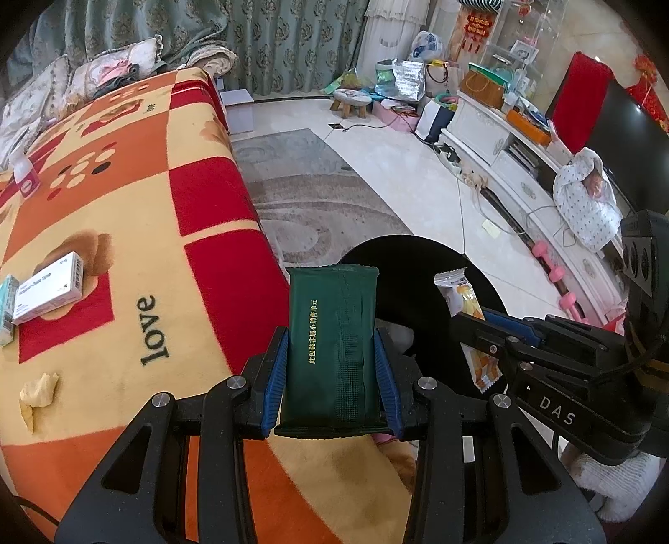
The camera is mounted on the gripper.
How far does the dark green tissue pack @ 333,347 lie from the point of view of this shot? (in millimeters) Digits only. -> 109
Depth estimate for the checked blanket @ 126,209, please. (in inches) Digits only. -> 8.1
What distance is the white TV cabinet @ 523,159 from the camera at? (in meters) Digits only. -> 1.016
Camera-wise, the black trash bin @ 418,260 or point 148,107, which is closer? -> black trash bin @ 418,260
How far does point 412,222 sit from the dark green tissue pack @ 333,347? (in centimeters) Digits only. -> 98.0
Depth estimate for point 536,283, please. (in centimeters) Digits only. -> 95.4
